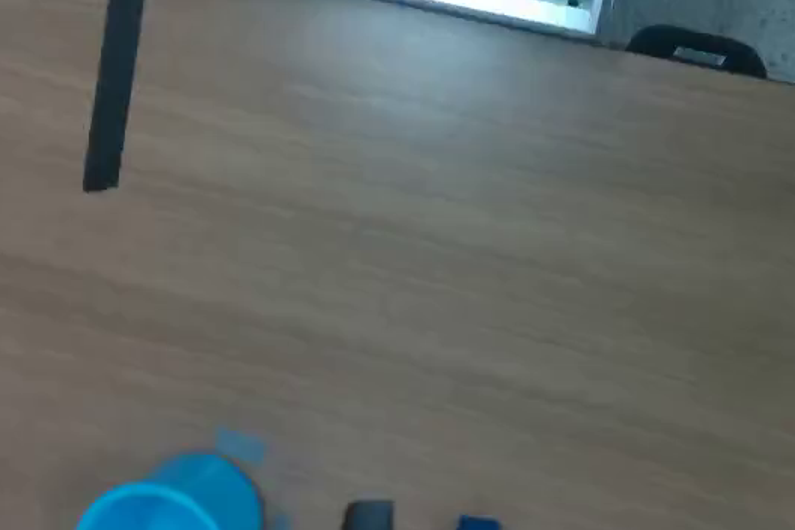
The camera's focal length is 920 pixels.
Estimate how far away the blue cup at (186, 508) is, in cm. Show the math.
True size ~ 10.3 cm
Edge pixels: (89, 508), (261, 508)
Size in pixels = 261 - 89 = 172 px
Depth = focal length * true size / size in pixels = 920 * 10.3 / 172 = 55.1 cm
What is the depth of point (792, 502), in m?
0.56
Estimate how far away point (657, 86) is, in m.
0.54
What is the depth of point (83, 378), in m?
0.61
